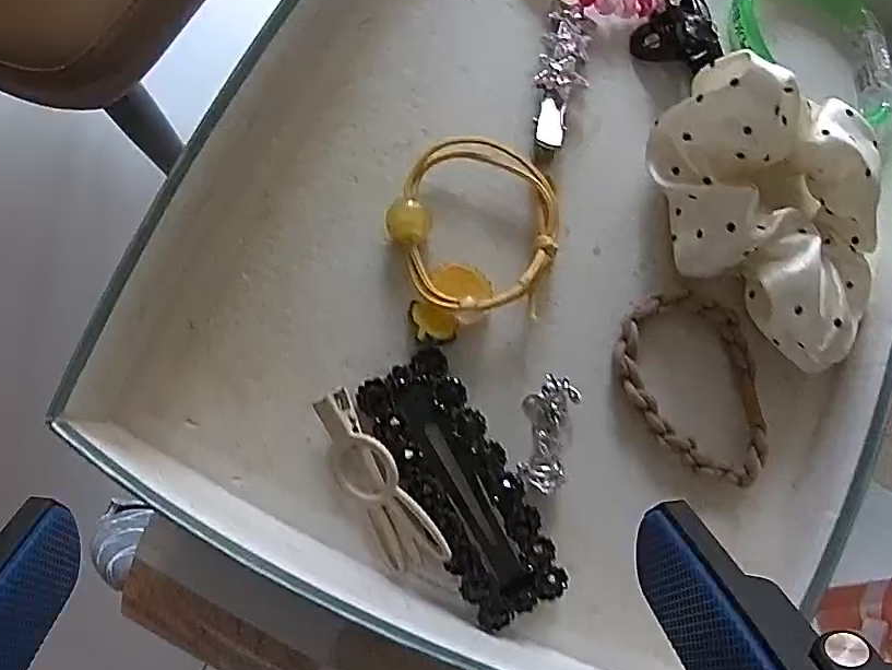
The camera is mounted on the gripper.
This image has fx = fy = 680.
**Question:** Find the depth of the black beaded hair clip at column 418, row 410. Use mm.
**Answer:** Approx. 185 mm

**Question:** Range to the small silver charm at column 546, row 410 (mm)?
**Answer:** Approx. 184 mm

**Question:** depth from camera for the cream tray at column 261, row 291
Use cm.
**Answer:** Approx. 19.7 cm

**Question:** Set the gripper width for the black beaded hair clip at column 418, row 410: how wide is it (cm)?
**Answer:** Approx. 2.6 cm

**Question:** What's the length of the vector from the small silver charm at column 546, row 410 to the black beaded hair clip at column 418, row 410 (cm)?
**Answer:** Approx. 3.6 cm

